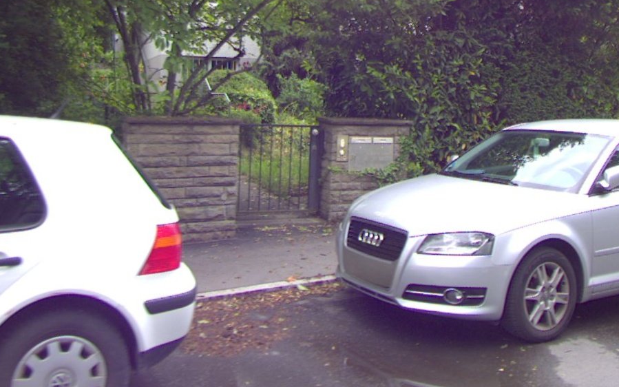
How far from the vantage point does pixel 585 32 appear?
935 cm

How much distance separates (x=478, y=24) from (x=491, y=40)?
0.32 metres

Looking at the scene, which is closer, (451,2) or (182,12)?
(182,12)

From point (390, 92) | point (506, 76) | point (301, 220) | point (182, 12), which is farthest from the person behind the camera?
point (506, 76)

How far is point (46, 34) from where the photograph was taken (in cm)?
721

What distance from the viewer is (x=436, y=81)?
27.3ft

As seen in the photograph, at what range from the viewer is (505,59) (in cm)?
869

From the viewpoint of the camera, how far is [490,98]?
8752 millimetres

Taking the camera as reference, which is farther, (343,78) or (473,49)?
(343,78)

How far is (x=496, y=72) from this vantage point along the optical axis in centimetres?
932

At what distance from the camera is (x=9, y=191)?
337 centimetres

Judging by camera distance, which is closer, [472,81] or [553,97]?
[472,81]

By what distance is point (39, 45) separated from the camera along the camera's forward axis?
7141 mm

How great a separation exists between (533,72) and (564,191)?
4605 mm

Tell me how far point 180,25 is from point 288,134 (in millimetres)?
6397

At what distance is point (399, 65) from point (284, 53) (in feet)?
24.8

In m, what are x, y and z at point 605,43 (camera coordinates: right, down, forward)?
(4.30, -2.10, 9.67)

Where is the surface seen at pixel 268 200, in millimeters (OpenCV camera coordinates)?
(-497, 68, 8492)

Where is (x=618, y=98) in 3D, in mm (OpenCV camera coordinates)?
(4614, -1358, 10018)

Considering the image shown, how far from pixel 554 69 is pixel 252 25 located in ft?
13.7

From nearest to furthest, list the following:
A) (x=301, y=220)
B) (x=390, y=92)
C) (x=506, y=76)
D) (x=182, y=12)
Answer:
(x=182, y=12), (x=301, y=220), (x=390, y=92), (x=506, y=76)

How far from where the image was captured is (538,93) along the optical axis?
9.08m

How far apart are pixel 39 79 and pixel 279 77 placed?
8.24m
